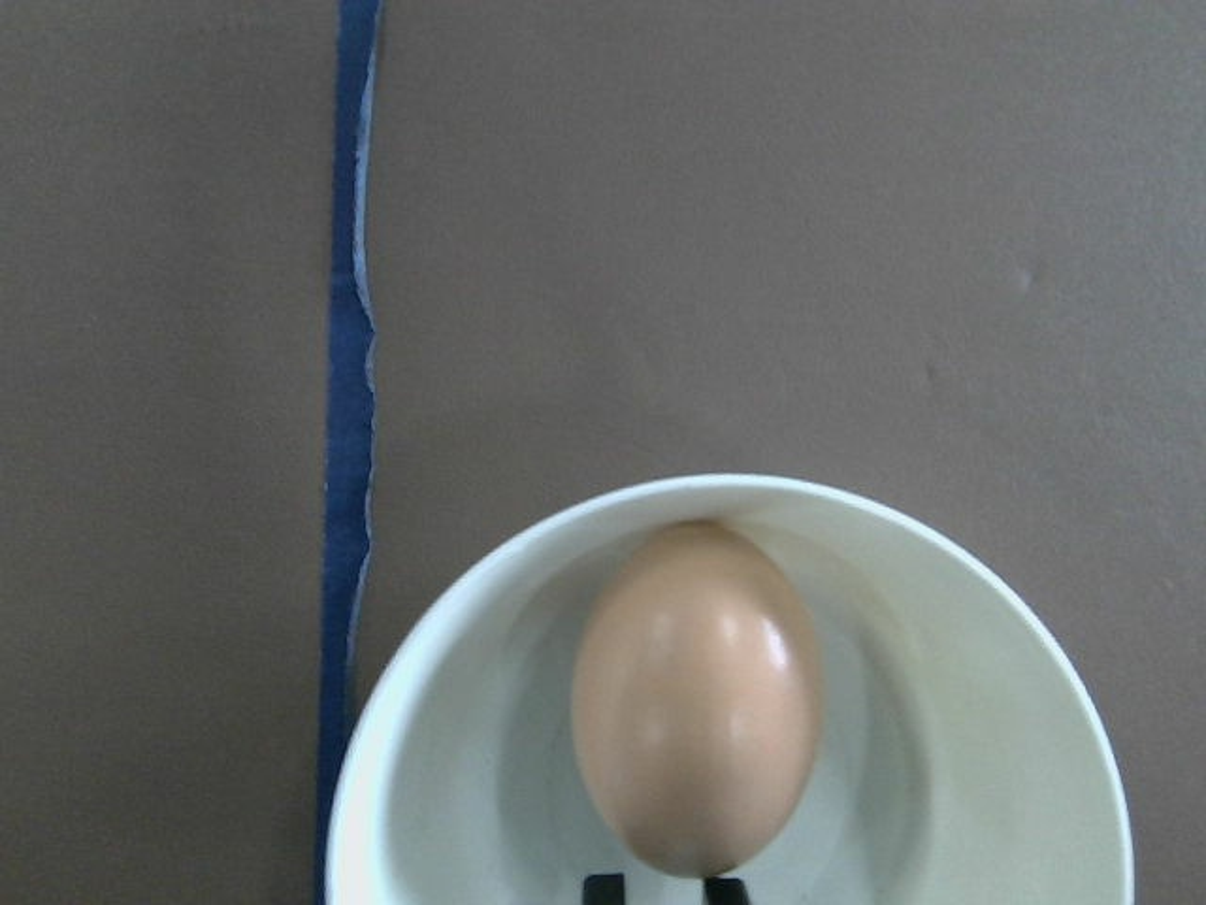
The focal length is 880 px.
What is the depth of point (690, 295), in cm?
18.7
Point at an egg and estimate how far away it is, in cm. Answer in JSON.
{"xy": [698, 670], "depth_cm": 14.4}
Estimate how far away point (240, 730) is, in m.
0.182
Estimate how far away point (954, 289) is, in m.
0.187
